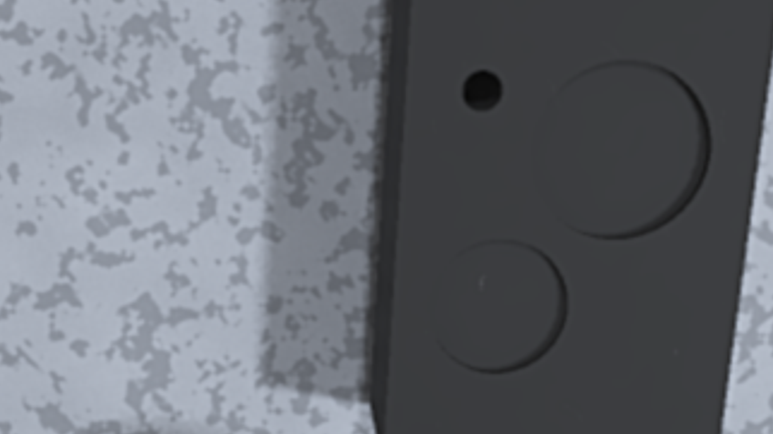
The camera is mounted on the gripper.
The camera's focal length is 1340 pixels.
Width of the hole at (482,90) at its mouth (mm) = 10
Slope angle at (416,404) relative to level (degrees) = 0
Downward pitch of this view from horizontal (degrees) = 78
